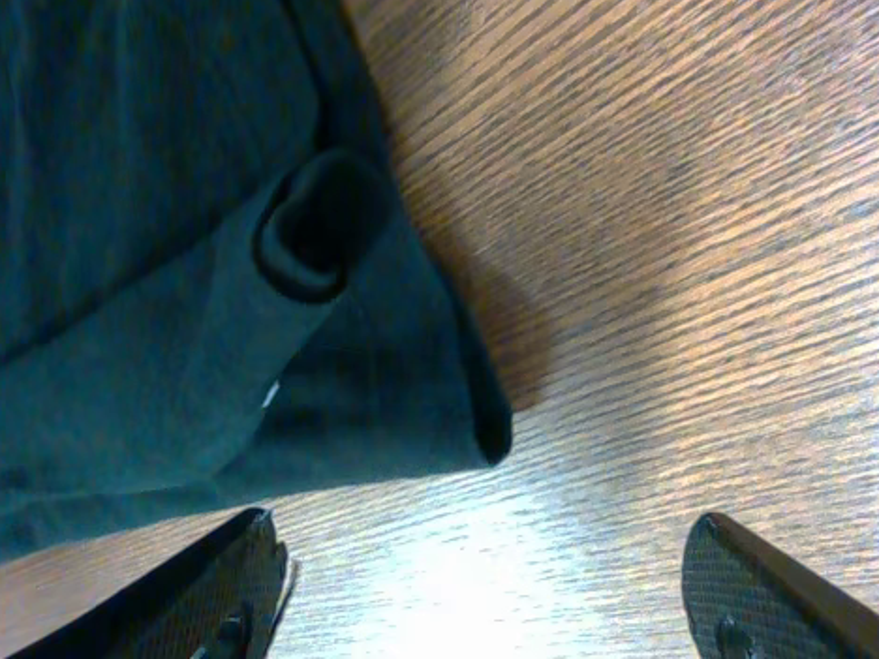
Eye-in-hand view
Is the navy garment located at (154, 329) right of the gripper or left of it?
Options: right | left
left

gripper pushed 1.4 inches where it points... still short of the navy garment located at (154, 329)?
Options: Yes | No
Yes

